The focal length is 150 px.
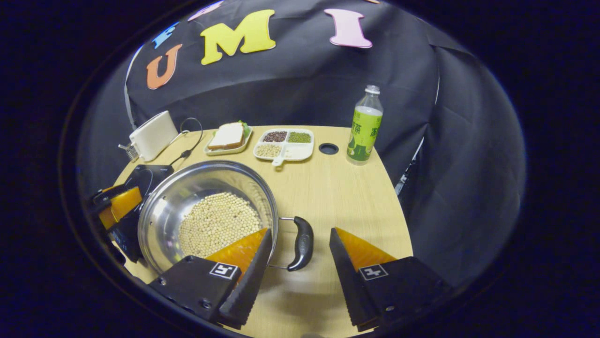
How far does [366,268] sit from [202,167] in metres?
0.305

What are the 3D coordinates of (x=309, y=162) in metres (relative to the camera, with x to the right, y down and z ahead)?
(0.020, -0.028, 0.376)

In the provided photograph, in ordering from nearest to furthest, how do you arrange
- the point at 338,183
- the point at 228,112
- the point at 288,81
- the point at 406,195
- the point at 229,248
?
the point at 229,248
the point at 338,183
the point at 288,81
the point at 228,112
the point at 406,195

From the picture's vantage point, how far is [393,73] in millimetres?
404

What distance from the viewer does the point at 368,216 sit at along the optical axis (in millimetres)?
255

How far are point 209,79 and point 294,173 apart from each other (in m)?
0.623

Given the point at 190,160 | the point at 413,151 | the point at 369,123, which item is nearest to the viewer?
the point at 369,123

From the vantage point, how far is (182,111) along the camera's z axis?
54.5 cm

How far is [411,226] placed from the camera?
2.103 ft

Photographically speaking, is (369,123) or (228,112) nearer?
(369,123)

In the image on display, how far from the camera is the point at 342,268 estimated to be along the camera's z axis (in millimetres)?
91

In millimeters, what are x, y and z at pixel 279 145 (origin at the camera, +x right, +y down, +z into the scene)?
(-60, -85, 413)

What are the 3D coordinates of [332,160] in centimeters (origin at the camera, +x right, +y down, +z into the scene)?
(8.1, -3.5, 37.9)

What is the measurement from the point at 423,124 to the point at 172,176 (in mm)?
968

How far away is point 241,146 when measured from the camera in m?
0.414

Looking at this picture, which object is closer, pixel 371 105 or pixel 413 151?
pixel 371 105

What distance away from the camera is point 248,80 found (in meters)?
0.489

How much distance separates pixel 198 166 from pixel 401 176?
1.018 metres

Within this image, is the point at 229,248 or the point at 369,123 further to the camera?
the point at 369,123

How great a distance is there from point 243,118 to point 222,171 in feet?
1.557

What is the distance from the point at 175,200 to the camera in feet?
0.749

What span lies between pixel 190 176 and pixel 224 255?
23.8cm

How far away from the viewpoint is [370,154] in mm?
341
